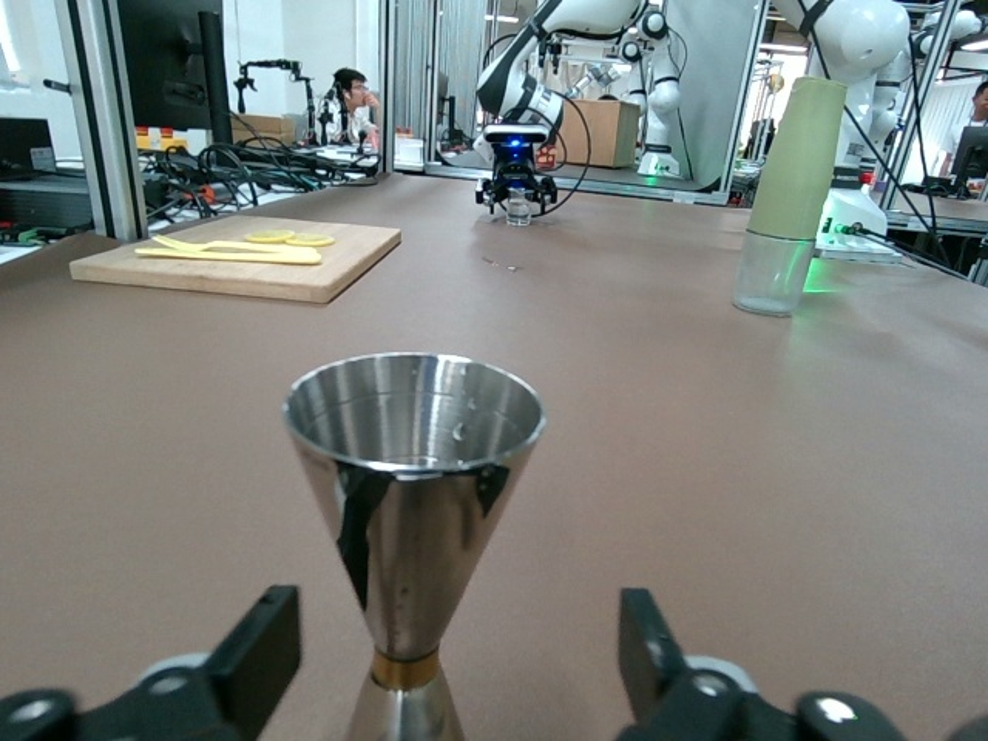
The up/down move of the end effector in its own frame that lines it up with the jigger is 2.0 in up.
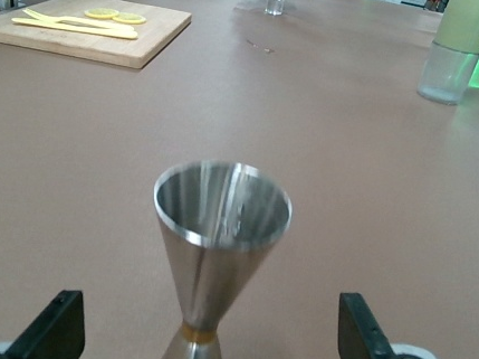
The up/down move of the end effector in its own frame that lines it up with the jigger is 1.3 in up.
